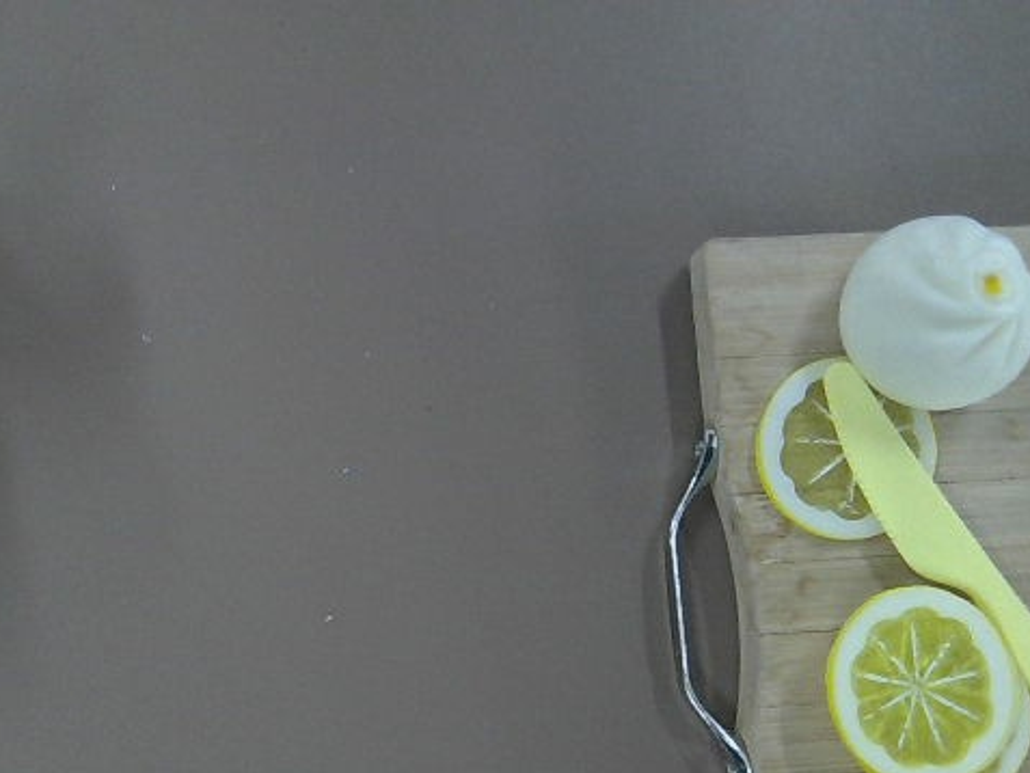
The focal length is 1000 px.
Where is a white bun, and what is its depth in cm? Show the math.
Pixel: (942, 307)
Opposite edges: (896, 401), (984, 225)
Size in the image = sqrt((984 - 896)^2 + (401 - 225)^2) = 197 px
Physical size: about 5.6 cm
Distance from the camera = focal length * physical size / size in the image = 1000 * 5.6 / 197 = 28.4 cm
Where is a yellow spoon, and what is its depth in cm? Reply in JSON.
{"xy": [955, 562], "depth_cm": 31.0}
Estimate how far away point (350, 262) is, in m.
0.337
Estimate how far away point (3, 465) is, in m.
0.324
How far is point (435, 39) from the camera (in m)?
0.347
